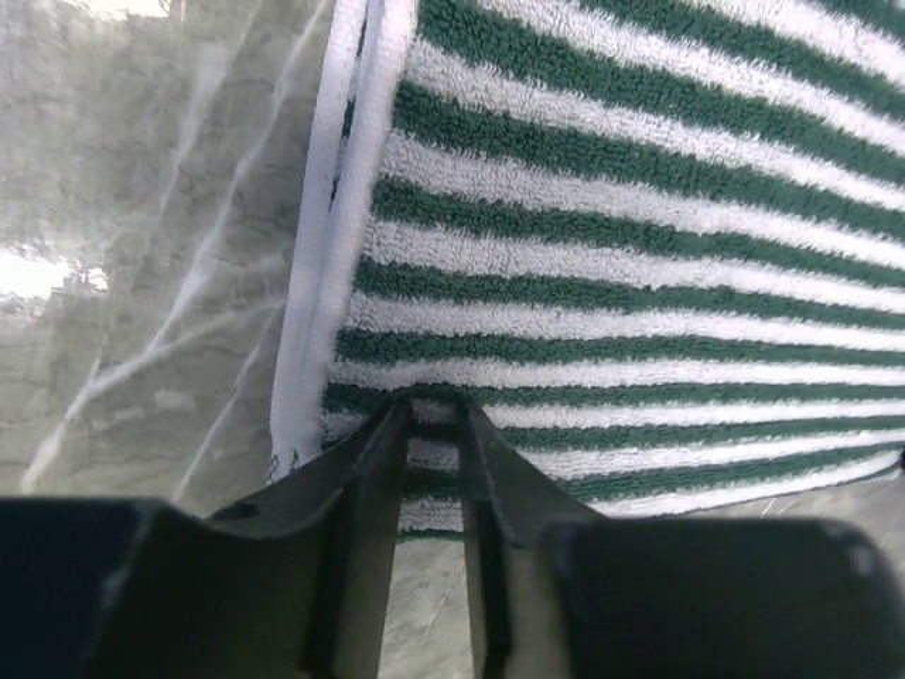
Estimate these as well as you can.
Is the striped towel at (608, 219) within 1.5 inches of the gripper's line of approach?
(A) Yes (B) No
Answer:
(B) No
